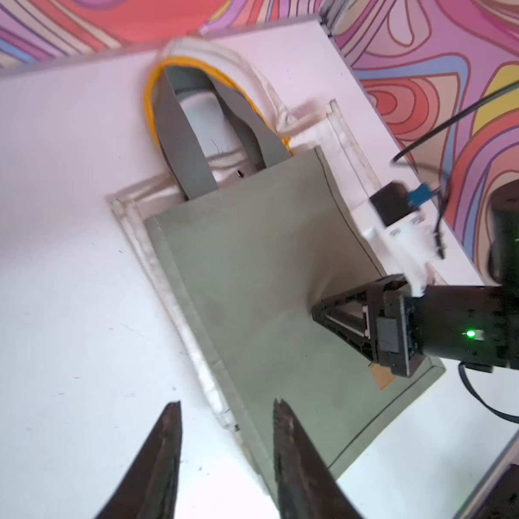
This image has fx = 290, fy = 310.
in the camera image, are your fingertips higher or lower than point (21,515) higher
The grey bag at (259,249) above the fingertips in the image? yes
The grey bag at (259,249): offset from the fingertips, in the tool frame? 40 mm to the right, 58 mm down, 239 mm forward
